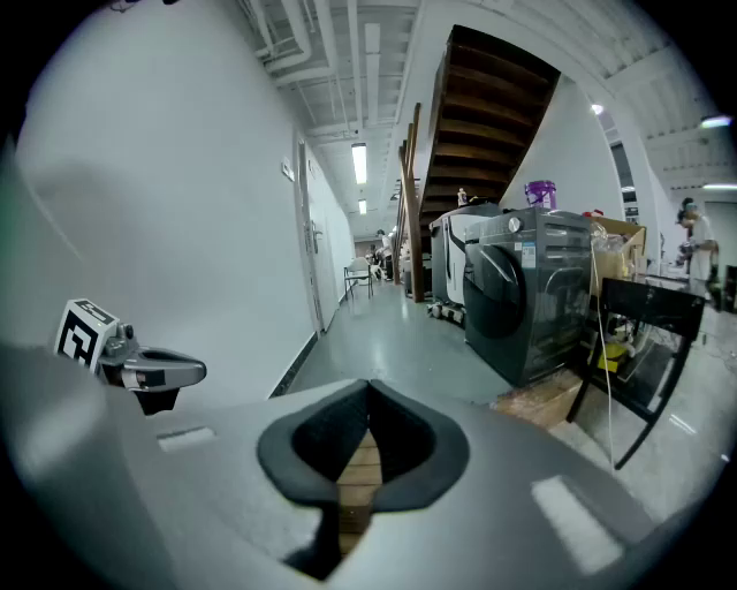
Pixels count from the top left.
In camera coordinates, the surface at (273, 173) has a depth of 0.958 metres.
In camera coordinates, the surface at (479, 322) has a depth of 0.946 metres.
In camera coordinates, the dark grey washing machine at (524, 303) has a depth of 0.610 metres.
